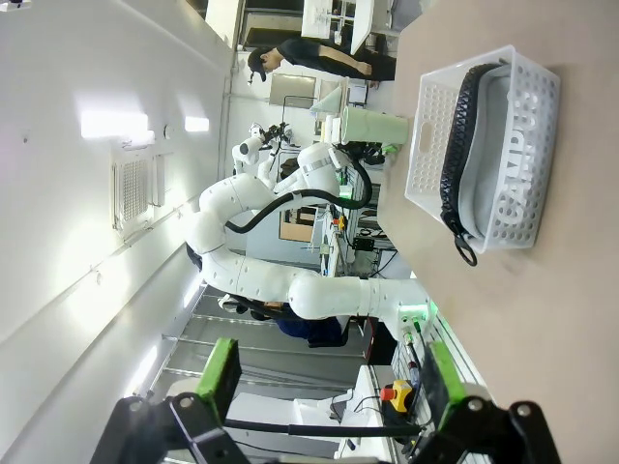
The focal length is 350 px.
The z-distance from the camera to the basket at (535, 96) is 0.286 m.
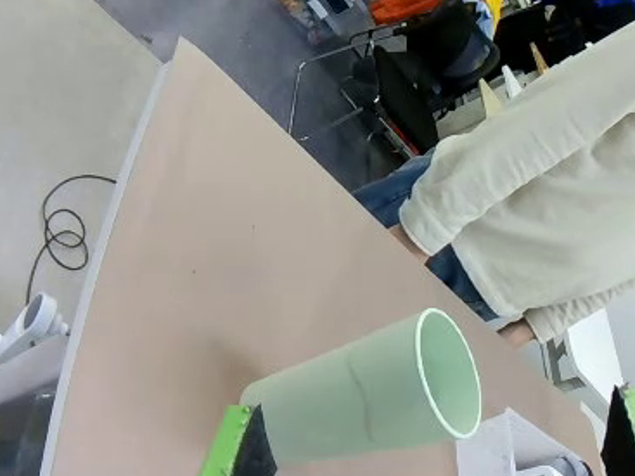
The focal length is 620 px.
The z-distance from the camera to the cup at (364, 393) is 0.382 m.
